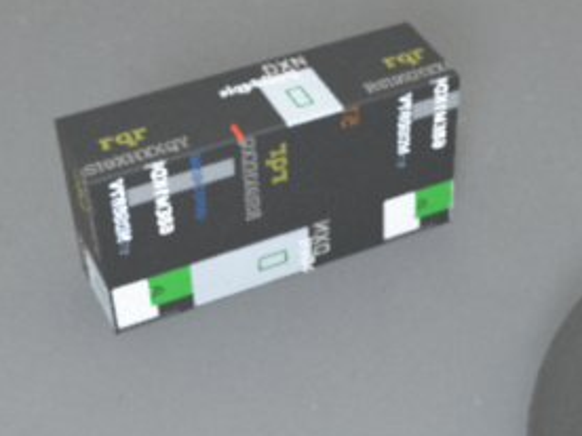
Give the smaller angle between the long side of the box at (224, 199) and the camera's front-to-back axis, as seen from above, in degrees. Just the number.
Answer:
68
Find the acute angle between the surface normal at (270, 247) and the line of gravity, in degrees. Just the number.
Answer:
90
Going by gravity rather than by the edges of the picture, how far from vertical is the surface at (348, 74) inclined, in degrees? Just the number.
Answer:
90
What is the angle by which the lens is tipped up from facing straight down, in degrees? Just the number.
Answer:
49
